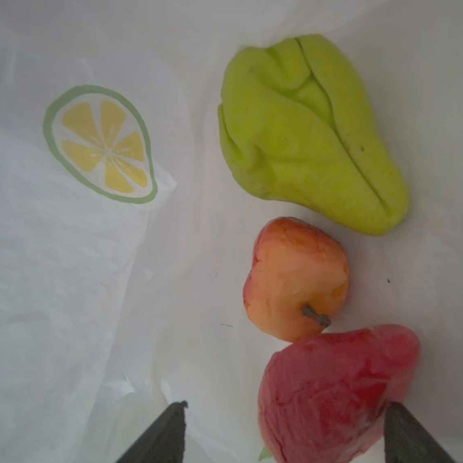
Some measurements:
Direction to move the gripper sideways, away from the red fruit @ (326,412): left.
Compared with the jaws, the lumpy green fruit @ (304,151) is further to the right in the image.
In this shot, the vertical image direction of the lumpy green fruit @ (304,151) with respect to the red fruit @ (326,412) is up.
